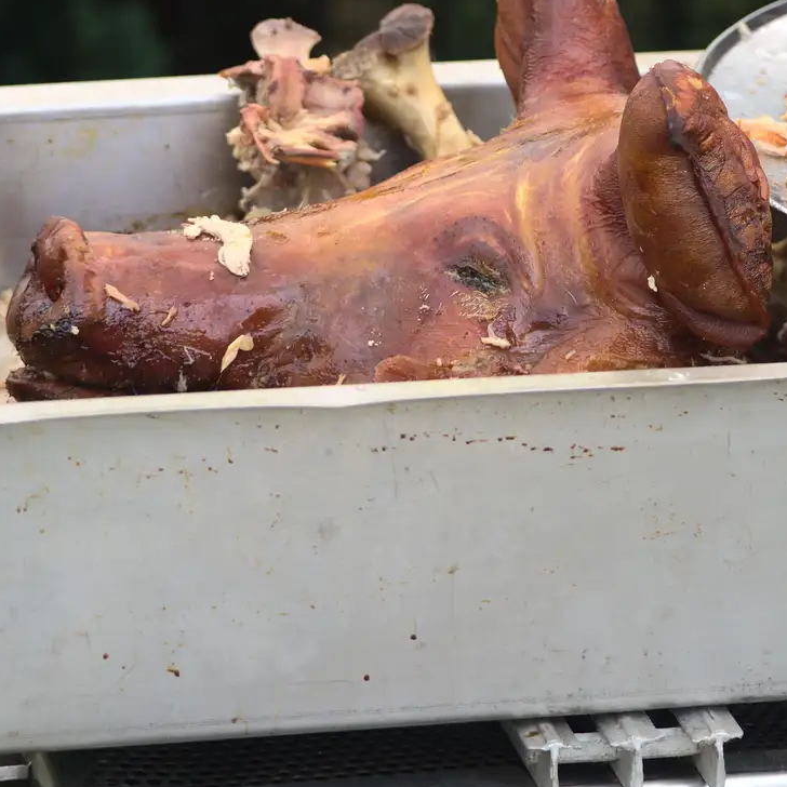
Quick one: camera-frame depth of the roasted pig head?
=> 132 cm.
